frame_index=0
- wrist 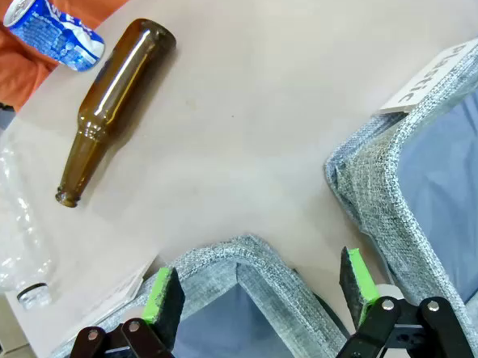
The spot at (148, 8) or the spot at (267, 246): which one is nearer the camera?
The spot at (267, 246).
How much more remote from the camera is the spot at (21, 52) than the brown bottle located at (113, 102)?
7.3 cm.
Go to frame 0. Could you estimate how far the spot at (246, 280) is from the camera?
23.7 cm.
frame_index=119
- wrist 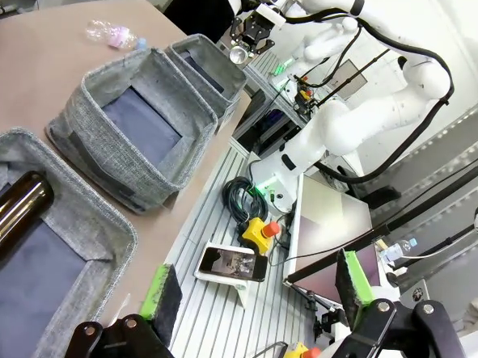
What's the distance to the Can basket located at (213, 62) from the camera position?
91.8 cm.
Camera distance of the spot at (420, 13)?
246.6 cm.
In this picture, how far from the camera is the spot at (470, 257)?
200.7 cm.
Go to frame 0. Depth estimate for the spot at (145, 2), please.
30.9 cm.
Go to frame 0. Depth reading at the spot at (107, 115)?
24.8 cm.
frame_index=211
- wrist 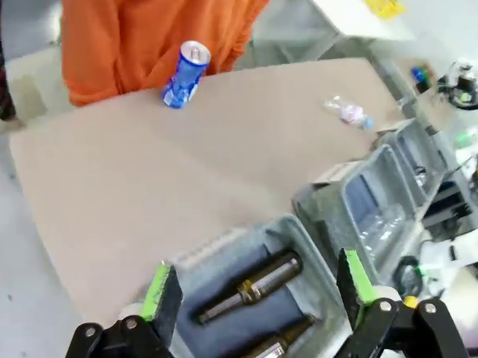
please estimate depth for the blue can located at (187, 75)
45.3 cm.
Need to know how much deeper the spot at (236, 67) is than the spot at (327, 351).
158.7 cm.
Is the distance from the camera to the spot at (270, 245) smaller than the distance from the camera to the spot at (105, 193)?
No.
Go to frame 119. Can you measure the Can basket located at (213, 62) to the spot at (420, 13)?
300.7 cm.
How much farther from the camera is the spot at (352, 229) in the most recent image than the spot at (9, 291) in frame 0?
17.9 cm.
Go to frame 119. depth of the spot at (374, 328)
8.0 cm.
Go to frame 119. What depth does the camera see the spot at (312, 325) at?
80.1 cm.
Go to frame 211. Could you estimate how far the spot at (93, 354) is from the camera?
7.9 cm.
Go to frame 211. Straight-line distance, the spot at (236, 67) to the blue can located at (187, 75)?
166.4 cm.
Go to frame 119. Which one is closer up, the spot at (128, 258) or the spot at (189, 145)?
The spot at (128, 258).
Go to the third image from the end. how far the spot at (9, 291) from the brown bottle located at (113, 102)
31.4 cm.
